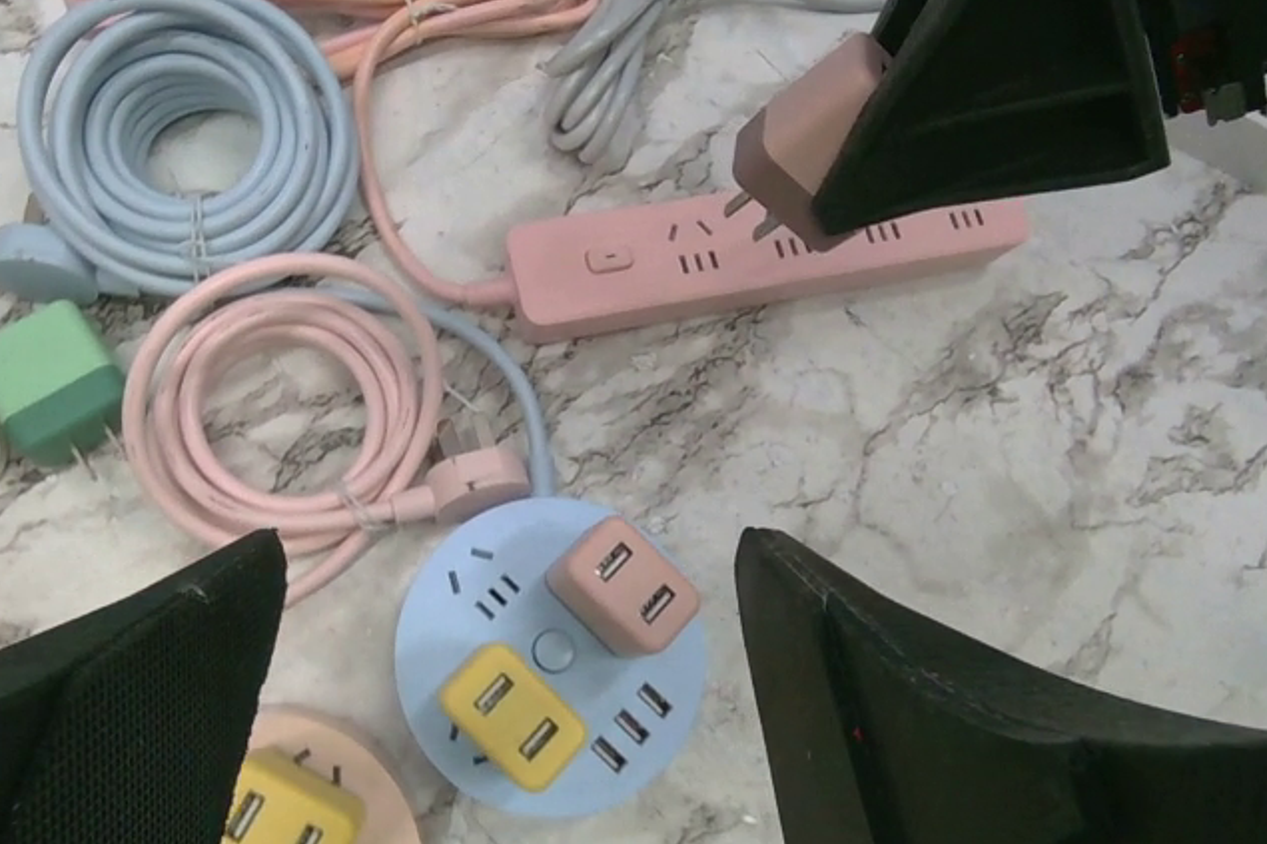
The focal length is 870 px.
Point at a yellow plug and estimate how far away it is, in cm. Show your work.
Location: (499, 703)
Edge pixels: (462, 666), (564, 768)
Size in the image = sqrt((564 - 462)^2 + (768 - 666)^2) = 144 px
Actual size: about 4.1 cm
Depth = focal length * actual size / size in the image = 870 * 4.1 / 144 = 24.8 cm
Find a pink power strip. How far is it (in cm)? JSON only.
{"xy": [653, 264], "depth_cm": 34.1}
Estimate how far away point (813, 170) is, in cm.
23.2
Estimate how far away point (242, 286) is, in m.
0.321
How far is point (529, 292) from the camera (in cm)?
33.1
